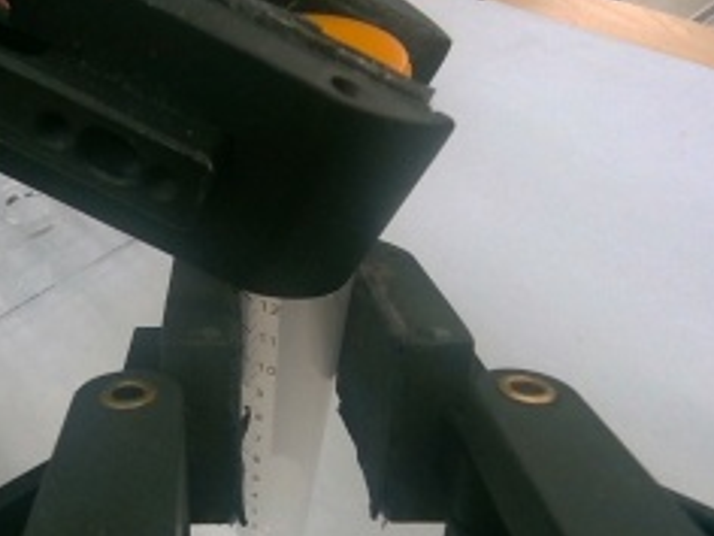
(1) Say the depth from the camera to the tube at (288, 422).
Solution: approx. 0.10 m
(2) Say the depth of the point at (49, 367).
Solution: approx. 0.21 m
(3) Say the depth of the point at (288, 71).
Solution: approx. 0.07 m
